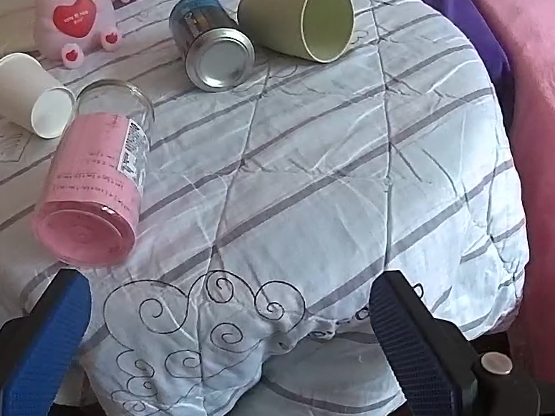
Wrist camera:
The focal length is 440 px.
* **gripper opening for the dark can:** 6 cm.
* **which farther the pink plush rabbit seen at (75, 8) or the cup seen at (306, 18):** The pink plush rabbit.
